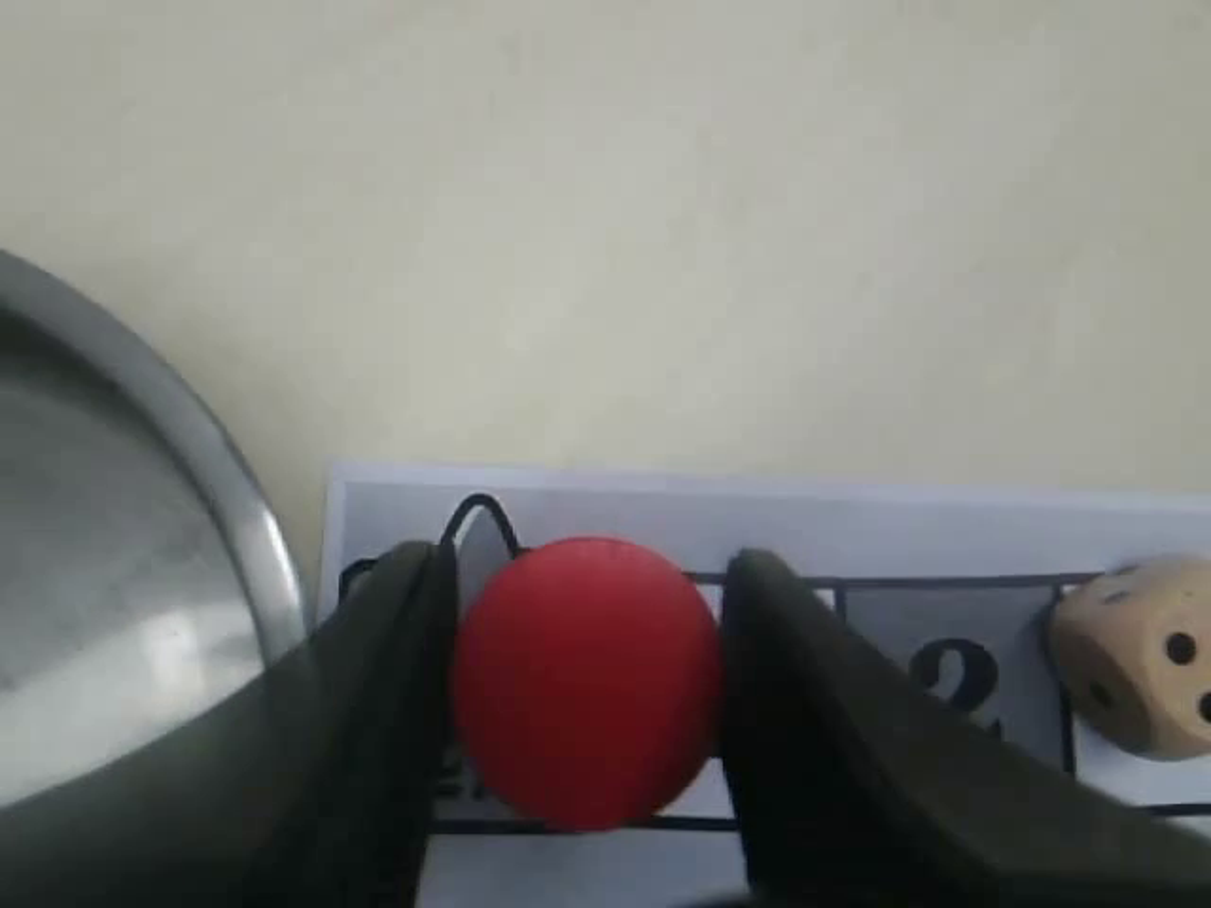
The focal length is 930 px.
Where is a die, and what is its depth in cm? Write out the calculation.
Pixel: (1128, 638)
Opposite edges: (1128, 568), (1128, 750)
Size in pixels = 750 - 568 = 182 px
Physical size: about 3.4 cm
Depth = focal length * physical size / size in pixels = 930 * 3.4 / 182 = 17.4 cm
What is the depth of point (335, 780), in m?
0.07
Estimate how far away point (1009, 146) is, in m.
0.21
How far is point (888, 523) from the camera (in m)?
0.19
